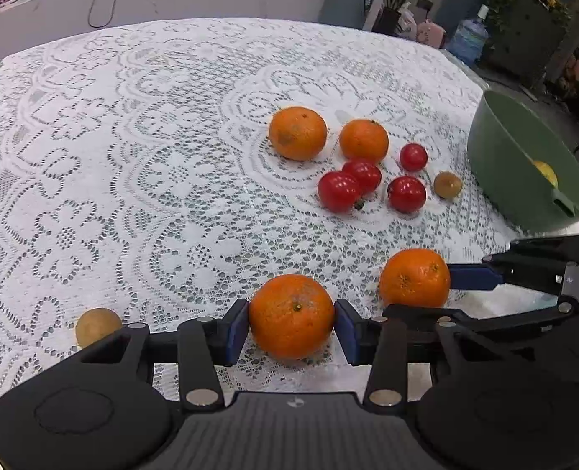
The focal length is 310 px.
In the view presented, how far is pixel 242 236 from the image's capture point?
0.679ft

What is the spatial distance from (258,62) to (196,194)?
0.23 meters

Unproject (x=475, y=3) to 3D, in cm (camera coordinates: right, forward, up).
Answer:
(158.6, 175.8, 199.5)

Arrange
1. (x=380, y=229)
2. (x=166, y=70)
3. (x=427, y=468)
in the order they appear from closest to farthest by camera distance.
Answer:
(x=427, y=468) → (x=380, y=229) → (x=166, y=70)

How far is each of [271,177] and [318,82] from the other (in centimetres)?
17.9

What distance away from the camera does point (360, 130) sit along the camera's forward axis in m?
0.25

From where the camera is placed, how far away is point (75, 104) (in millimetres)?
245

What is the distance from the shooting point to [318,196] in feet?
0.76

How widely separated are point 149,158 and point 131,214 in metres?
0.06

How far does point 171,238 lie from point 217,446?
0.17m

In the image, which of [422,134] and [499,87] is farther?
[499,87]

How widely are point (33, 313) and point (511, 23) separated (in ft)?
10.61

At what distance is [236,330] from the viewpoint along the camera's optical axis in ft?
0.39

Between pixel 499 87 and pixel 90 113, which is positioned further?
pixel 499 87

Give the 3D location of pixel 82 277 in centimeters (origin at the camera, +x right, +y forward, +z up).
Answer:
(-13.0, 16.4, -2.7)

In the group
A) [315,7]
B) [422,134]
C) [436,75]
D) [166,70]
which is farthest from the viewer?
[315,7]

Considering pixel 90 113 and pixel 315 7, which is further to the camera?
pixel 315 7

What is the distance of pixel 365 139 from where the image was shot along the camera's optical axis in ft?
0.82

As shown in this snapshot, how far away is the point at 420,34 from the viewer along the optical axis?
1.82m

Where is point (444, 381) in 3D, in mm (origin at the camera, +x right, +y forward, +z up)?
(36, 61, -34)

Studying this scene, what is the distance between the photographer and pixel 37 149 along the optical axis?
0.676 ft

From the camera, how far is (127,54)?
0.31 metres

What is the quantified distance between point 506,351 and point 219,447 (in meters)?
0.08
